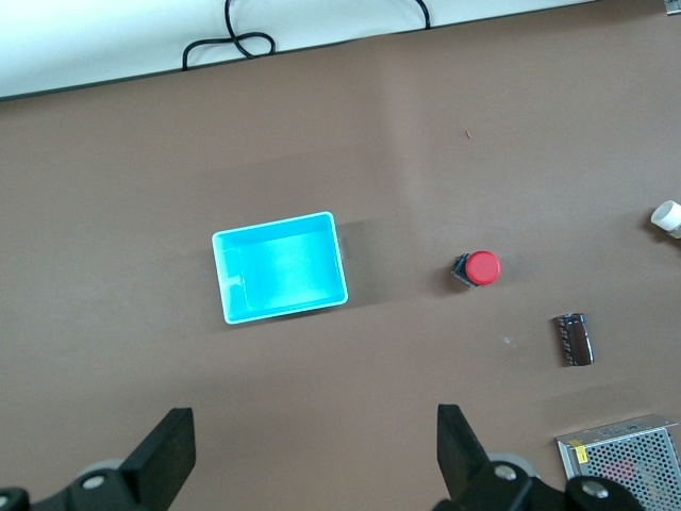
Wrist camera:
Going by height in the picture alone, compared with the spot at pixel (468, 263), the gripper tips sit lower.
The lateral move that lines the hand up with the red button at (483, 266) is 6.6 inches right.
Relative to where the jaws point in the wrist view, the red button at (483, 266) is 1.1 inches up.
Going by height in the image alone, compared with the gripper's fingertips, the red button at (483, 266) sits higher.
